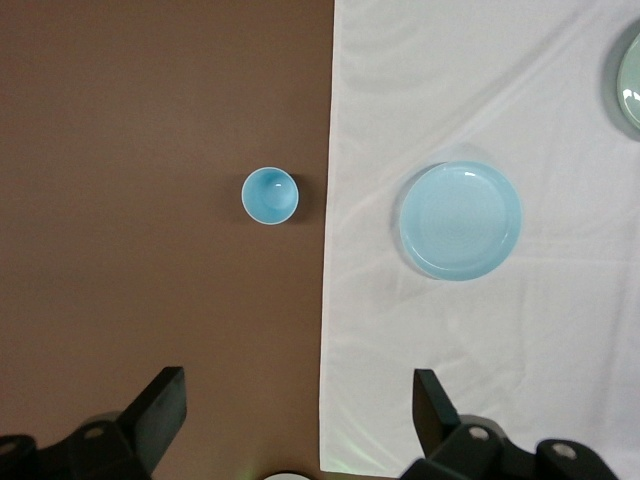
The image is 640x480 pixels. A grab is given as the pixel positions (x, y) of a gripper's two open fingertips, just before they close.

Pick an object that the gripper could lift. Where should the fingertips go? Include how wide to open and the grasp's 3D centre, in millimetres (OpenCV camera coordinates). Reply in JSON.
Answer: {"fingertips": [[256, 169], [256, 226]], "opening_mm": 81, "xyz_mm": [-95, -66, 557]}

